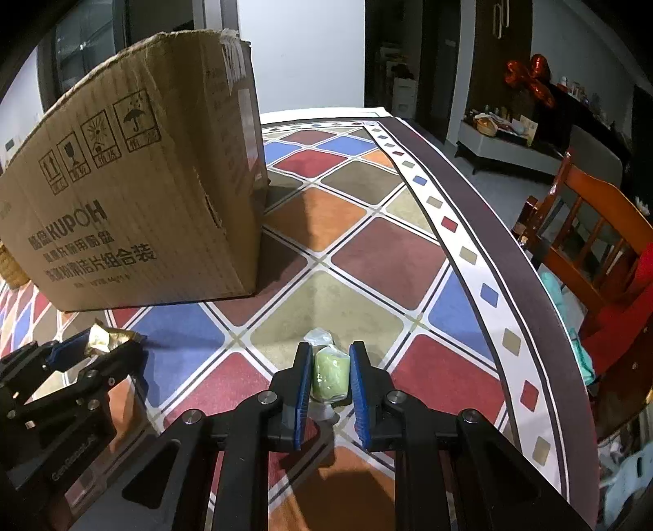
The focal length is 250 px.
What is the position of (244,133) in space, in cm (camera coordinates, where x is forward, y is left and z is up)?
(13.2, 5.4, 9.3)

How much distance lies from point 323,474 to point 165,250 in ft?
0.439

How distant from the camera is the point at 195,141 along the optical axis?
2.91 inches

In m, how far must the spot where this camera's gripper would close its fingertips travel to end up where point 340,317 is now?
0.022

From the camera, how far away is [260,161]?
183mm

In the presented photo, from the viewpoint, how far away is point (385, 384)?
3.35 inches

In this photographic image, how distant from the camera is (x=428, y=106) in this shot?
2.334m

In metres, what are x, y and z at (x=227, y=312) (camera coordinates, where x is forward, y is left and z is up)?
(0.148, 0.064, -0.019)

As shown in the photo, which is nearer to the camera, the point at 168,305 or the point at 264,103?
the point at 168,305

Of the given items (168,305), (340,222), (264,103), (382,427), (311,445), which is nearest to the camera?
(382,427)

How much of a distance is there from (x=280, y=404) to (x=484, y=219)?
0.225 meters

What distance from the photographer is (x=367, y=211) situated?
206 mm

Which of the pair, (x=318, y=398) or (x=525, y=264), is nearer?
(x=318, y=398)

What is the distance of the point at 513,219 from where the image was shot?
1.378m

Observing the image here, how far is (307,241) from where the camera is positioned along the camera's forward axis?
18.5cm

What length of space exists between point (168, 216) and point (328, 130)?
1.133 feet

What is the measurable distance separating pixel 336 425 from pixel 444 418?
5.7cm

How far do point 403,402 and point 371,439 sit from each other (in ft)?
0.054

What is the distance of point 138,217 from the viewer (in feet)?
0.294

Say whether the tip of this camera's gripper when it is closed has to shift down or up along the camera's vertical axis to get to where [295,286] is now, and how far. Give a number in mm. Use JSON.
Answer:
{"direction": "up", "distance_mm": 33}

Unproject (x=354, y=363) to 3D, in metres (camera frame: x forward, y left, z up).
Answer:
(0.100, -0.010, -0.034)

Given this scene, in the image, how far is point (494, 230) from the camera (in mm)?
189

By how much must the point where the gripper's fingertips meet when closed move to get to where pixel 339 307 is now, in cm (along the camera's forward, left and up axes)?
(1.9, -0.5, 2.1)

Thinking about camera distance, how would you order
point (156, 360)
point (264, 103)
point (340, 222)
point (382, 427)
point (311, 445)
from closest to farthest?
point (382, 427) < point (311, 445) < point (156, 360) < point (340, 222) < point (264, 103)

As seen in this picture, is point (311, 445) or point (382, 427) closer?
point (382, 427)

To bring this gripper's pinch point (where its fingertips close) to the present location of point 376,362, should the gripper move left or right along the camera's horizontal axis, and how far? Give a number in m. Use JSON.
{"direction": "right", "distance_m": 0.023}

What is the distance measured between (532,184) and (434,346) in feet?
8.972
